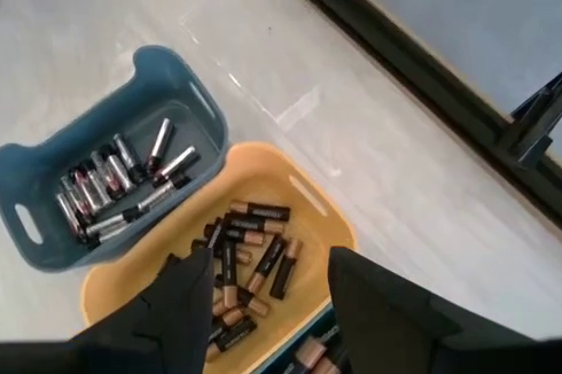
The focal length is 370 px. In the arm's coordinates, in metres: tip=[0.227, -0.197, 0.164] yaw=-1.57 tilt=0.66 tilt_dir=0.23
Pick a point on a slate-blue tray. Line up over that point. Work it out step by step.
Slate-blue tray: at (119, 98)
Where the gripper would land: (289, 295)
Gap right in the picture ~ -0.121 m
Gap up in the picture ~ 0.143 m
Picture right, in the arm's axes = (cos(yaw), sin(yaw)) = (cos(-1.57), sin(-1.57)) = (0.001, -1.000)
Picture up, in the arm's axes = (-sin(yaw), cos(yaw)) = (1.000, 0.001)
Move = gap right * picture right + gap up * picture up = -0.121 * (0.001, -1.000) + 0.143 * (1.000, 0.001) = (0.143, 0.121) m
Goal = tip + move = (0.227, -0.197) + (0.143, 0.121) = (0.370, -0.076) m
Length of the move = sqrt(0.143**2 + 0.121**2) = 0.187 m
Lined up before moving (within 0.02 m)? 0.187 >= 0.02, so no
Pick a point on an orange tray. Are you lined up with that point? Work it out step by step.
Orange tray: at (302, 207)
Where the gripper would land: (289, 295)
Gap right in the picture ~ 0.011 m
Gap up in the picture ~ 0.059 m
Picture right, in the arm's axes = (cos(yaw), sin(yaw)) = (cos(-1.57), sin(-1.57)) = (0.001, -1.000)
Picture up, in the arm's axes = (-sin(yaw), cos(yaw)) = (1.000, 0.001)
Move = gap right * picture right + gap up * picture up = 0.011 * (0.001, -1.000) + 0.059 * (1.000, 0.001) = (0.059, -0.011) m
Goal = tip + move = (0.227, -0.197) + (0.059, -0.011) = (0.286, -0.208) m
Length of the move = sqrt(0.059**2 + (-0.011)**2) = 0.060 m
Lined up (within 0.02 m)? 0.060 >= 0.02, so no
